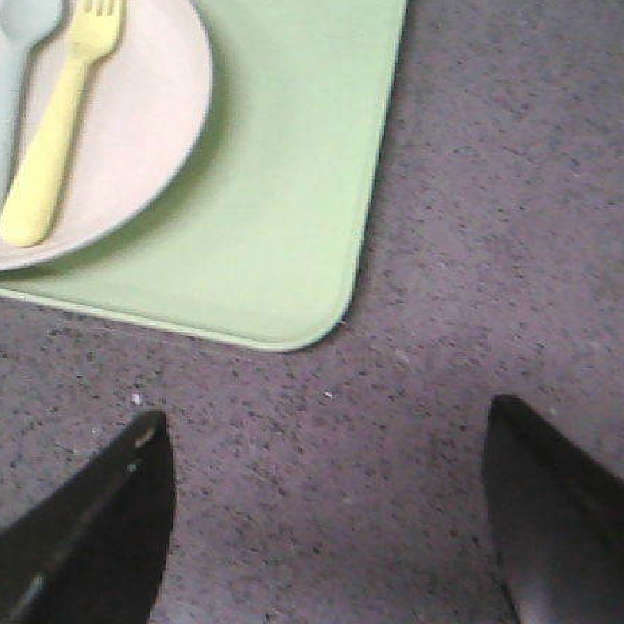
**how far is the fork near (53, 109) off the gripper line vertically in the hand cam
Give it in cm. Answer in a sentence.**
From the hand camera's perspective, the fork near (53, 109) is offset from the gripper centerline by 2.0 centimeters up.

**Under 13 centimeters from my fingertips to the blue-grey spoon near (0, 93)?**
no

**How far is the fork near (53, 109) laterally from where the fingertips are (cm)? Answer in a sentence.**
The sideways correction needed to align the end effector with the fork near (53, 109) is 13.8 centimeters left.

**In the approach direction, what's the distance between the fingertips and the fork near (53, 109) (cm)? Answer in a sentence.**
Only counting the approach direction, the fork near (53, 109) is forward of the fingertip plane by 25.4 centimeters.

